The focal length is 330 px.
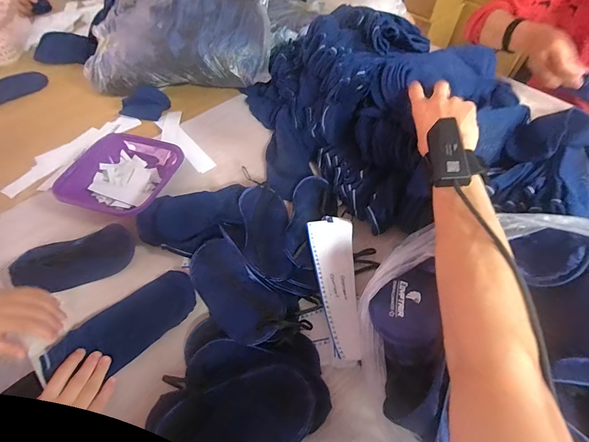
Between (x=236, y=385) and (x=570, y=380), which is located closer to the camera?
(x=570, y=380)

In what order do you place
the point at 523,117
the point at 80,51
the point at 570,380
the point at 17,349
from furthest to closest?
the point at 80,51 > the point at 523,117 > the point at 17,349 > the point at 570,380

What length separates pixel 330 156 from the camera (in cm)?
60.1

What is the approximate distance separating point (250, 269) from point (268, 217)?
0.332 feet

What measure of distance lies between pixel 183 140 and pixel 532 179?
0.633 metres

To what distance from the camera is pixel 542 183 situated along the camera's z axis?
420mm

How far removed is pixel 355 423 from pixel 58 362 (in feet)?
1.283

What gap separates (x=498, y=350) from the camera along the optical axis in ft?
0.746

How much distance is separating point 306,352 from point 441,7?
2.228 m

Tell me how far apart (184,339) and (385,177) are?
1.293ft

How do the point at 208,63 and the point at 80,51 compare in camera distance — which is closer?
the point at 208,63

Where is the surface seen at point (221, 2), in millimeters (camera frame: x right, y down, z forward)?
(-161, -483, 725)

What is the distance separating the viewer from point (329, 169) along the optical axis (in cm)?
59.5

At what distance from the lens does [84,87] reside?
875 mm

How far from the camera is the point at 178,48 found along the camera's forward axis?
2.352ft

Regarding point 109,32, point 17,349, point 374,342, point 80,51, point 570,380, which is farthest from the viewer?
point 80,51

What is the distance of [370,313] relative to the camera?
1.232 ft

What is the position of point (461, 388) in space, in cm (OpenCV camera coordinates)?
(12.3, 12.3, 24.0)

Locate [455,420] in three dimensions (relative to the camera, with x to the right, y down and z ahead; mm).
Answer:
(114, 141, 231)

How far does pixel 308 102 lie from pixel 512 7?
2.271 ft

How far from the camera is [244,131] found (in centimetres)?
72.7

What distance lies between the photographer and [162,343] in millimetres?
463

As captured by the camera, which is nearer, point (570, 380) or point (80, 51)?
point (570, 380)
